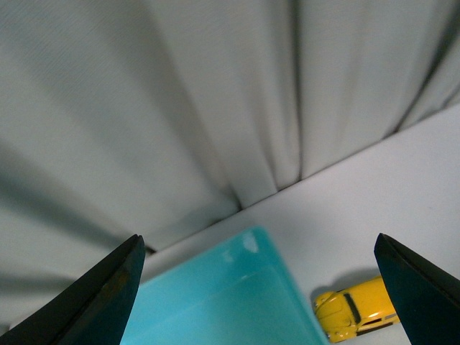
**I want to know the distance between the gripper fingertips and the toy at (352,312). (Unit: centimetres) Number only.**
24.2

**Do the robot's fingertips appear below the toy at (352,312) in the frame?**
no

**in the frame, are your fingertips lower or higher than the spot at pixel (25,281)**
higher

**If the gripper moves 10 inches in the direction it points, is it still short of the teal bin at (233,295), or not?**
no

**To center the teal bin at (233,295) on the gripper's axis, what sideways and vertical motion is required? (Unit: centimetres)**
left by 0.3; down by 24.1

